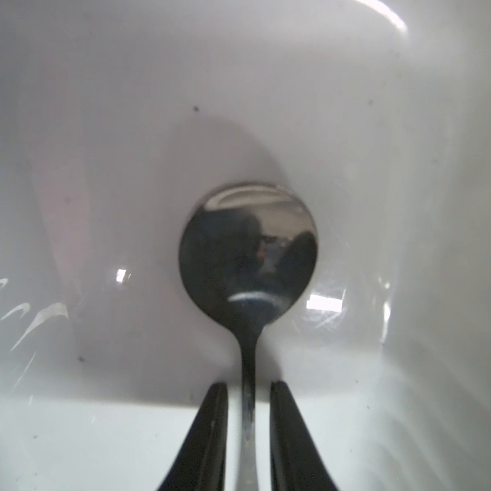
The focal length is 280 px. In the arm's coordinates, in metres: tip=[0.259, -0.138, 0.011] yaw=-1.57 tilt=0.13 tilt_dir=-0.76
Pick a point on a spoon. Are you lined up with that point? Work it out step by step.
Spoon: at (248, 241)
Where the gripper would land: (244, 399)
Error right in the image ~ 0.002 m
Error up in the image ~ 0.055 m
Image right, in the arm's axes = (cos(yaw), sin(yaw)) = (cos(-1.57), sin(-1.57)) = (0.001, -1.000)
Image up, in the arm's axes = (-sin(yaw), cos(yaw)) = (1.000, 0.001)
Move = error right * image right + error up * image up = 0.002 * (0.001, -1.000) + 0.055 * (1.000, 0.001) = (0.055, -0.002) m
Goal = tip + move = (0.259, -0.138) + (0.055, -0.002) = (0.314, -0.140) m
Length of the move = sqrt(0.055**2 + (-0.002)**2) = 0.055 m
Lined up (within 0.02 m)? 0.055 >= 0.02, so no
